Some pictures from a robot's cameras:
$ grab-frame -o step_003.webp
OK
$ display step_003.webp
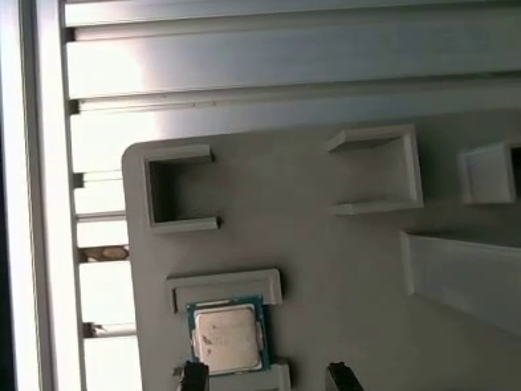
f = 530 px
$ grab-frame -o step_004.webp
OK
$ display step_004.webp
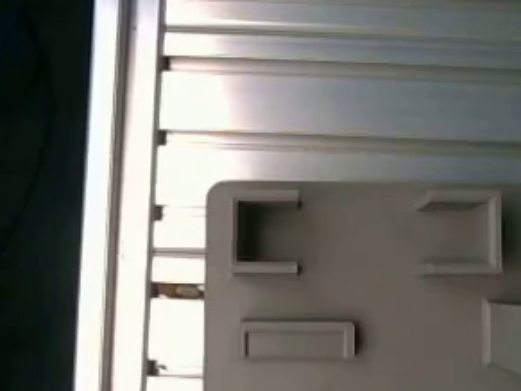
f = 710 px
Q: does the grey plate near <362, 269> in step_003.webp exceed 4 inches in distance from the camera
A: Yes.
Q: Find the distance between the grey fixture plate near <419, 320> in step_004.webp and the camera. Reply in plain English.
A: It's about 13.9 inches away.
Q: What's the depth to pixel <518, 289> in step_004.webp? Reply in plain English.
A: 13.8 inches, roughly.
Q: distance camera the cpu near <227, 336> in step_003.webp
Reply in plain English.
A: 10.1 inches.
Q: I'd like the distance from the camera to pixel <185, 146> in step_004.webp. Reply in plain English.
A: 14.9 inches from the camera.
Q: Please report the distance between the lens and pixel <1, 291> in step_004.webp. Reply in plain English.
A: I'd estimate 47.5 inches.
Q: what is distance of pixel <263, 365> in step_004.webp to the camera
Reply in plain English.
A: Its depth is about 13.9 inches.
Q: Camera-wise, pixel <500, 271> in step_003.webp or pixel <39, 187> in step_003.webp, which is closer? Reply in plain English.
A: Pixel <500, 271> in step_003.webp is the nearer one.
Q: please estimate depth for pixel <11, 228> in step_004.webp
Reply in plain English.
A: 48.0 inches or so.
